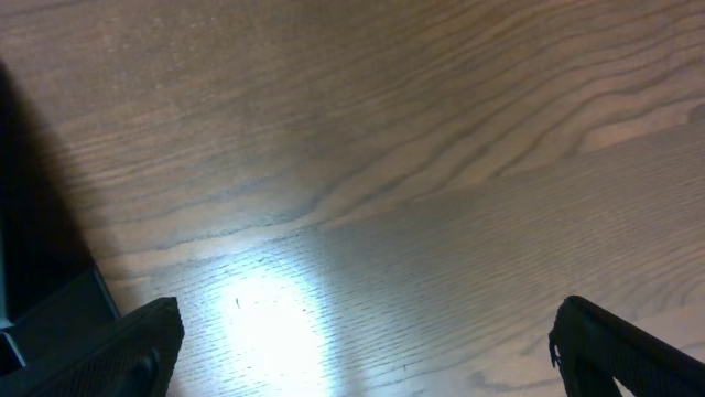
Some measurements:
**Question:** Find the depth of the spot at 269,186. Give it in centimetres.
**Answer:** about 27.4 cm

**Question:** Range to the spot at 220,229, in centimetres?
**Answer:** about 27.7 cm

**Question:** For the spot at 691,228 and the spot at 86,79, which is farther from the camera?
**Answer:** the spot at 691,228

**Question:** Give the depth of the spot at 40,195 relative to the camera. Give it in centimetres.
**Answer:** about 25.6 cm

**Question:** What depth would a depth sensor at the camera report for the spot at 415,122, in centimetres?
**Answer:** about 27.5 cm

